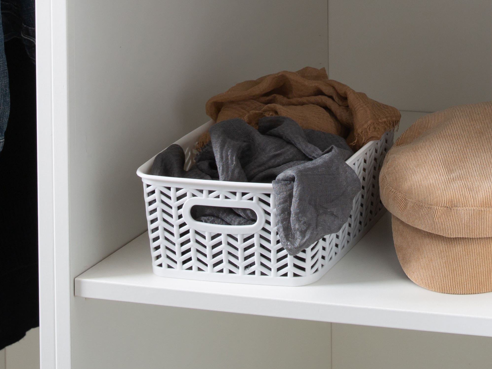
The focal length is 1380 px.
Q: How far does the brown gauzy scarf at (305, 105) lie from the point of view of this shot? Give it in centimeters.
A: 170.6 centimeters or so.
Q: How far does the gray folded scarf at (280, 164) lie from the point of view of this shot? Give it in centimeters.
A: 153.6 centimeters or so.
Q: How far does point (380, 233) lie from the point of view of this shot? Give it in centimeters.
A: 165.3 centimeters or so.
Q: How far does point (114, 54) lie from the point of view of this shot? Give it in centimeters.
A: 158.0 centimeters or so.
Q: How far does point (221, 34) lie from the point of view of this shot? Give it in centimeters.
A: 182.3 centimeters or so.
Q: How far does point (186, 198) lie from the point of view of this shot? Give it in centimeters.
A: 150.8 centimeters or so.
